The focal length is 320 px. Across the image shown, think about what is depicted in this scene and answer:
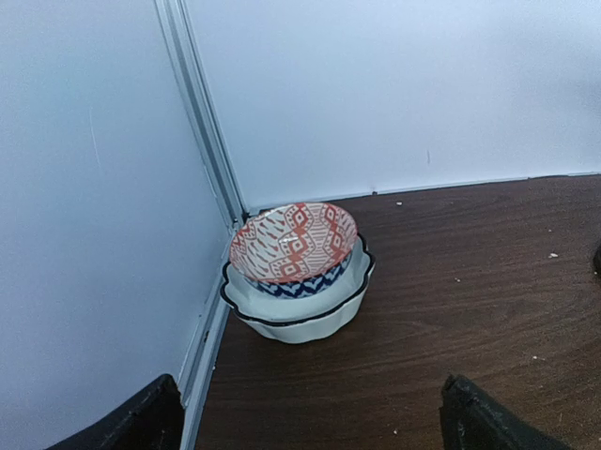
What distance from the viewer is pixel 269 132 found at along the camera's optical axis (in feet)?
1.448

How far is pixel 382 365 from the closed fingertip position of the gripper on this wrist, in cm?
16.1

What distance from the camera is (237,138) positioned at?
44.7 centimetres

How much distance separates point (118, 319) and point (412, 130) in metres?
0.429

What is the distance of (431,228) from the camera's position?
36.4cm

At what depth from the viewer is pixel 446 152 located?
0.441m

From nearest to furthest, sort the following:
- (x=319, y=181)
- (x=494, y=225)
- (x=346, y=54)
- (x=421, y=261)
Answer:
(x=421, y=261) → (x=494, y=225) → (x=346, y=54) → (x=319, y=181)

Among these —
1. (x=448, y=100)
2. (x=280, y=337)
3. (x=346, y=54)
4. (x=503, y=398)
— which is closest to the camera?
(x=503, y=398)

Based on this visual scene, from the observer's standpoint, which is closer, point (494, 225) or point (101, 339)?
point (101, 339)

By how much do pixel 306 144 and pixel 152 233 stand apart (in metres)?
0.255

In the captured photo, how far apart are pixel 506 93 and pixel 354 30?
0.242m

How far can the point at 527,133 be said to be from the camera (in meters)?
0.405

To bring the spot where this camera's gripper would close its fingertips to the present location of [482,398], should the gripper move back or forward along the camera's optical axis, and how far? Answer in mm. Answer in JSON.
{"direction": "back", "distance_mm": 21}

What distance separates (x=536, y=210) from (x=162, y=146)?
0.479 meters

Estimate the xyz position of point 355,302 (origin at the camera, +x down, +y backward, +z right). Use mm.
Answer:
(56, -257, 39)

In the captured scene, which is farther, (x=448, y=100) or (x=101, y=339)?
(x=448, y=100)

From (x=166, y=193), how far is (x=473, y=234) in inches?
14.04

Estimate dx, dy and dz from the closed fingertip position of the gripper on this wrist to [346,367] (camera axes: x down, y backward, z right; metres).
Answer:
(0.054, -0.147, 0.030)

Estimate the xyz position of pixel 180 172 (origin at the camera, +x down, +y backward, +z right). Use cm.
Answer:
(-7.7, -36.9, -16.0)

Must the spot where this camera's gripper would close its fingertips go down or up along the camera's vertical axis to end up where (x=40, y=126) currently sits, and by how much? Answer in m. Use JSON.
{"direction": "up", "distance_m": 0.129}

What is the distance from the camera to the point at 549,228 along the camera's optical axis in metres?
0.316

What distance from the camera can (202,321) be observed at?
13.36 inches

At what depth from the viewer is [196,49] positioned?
36.8 cm

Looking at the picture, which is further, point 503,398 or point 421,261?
point 421,261

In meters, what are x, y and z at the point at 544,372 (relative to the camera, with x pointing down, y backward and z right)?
(0.109, -0.187, 0.186)

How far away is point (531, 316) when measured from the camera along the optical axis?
232 millimetres
